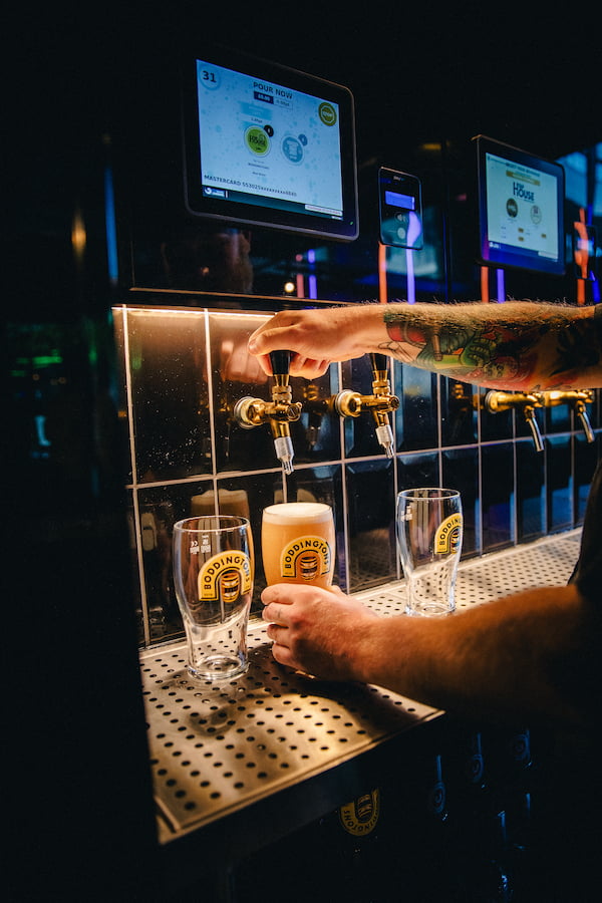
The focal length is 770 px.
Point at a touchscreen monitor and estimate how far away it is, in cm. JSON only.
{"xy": [269, 145], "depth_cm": 91.2}
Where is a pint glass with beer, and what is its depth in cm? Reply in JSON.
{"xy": [298, 543], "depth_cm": 81.3}
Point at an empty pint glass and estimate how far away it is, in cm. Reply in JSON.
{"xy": [214, 593], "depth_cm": 75.1}
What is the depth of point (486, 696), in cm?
61.9
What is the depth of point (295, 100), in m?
0.942
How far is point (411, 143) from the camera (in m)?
1.092
